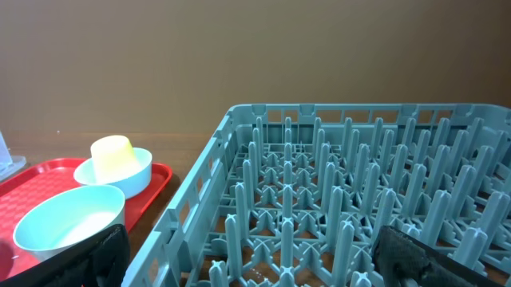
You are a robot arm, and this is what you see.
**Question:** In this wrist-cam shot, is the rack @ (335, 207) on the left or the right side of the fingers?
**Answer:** Right

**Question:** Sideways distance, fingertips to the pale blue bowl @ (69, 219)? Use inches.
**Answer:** Left by 10.0 inches

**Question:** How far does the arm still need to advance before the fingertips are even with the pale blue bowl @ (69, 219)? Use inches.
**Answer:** 7.9 inches

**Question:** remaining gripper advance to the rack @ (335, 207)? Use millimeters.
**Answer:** 152 millimeters

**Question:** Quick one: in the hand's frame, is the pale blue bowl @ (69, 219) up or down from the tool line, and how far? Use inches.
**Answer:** Down by 6.7 inches

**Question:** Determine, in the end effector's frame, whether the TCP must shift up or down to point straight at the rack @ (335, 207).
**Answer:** Down

